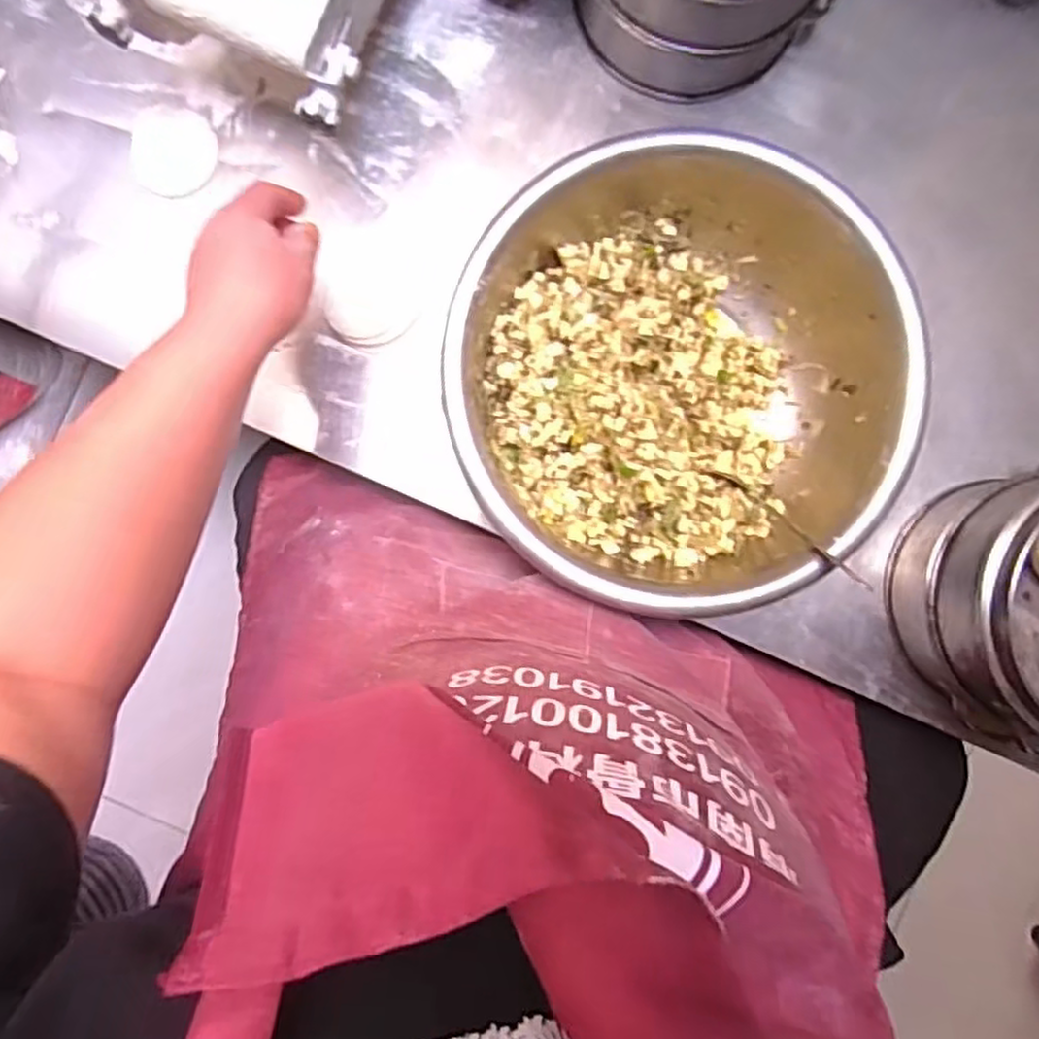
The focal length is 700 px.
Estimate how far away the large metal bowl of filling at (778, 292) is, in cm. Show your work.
Endpoints: (439, 375), (929, 375)
Real span ~ 37.0 cm
Span in the image = 929 - 439 = 490 px
Depth = focal length * real span / span in the image = 700 * 37.0 / 490 = 52.9 cm
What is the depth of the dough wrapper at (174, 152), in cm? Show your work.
Endpoints: (174, 107), (174, 199)
Real span ~ 7.5 cm
Span in the image = 199 - 107 = 92 px
Depth = focal length * real span / span in the image = 700 * 7.5 / 92 = 57.1 cm
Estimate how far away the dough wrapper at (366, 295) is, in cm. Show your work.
Endpoints: (372, 244), (372, 347)
Real span ~ 8.4 cm
Span in the image = 347 - 244 = 103 px
Depth = focal length * real span / span in the image = 700 * 8.4 / 103 = 57.1 cm
